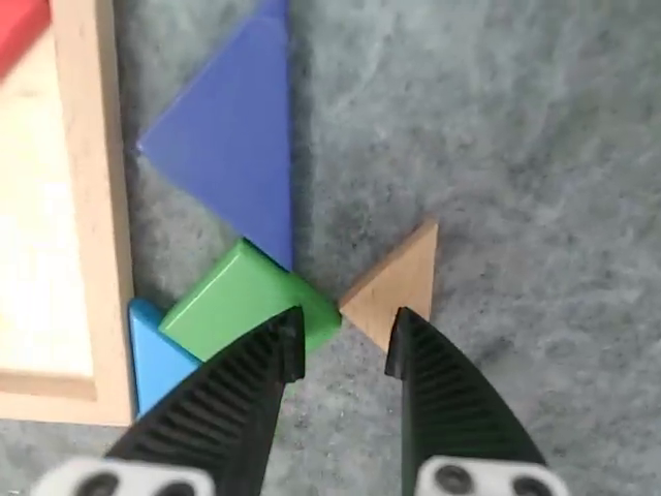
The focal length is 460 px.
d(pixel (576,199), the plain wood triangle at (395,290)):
52 mm
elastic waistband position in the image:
not in this picture
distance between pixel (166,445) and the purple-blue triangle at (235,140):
65 mm
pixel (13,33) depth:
99 mm
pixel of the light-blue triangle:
(155,351)
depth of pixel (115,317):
123 mm
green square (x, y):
(244,297)
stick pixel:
stick not visible
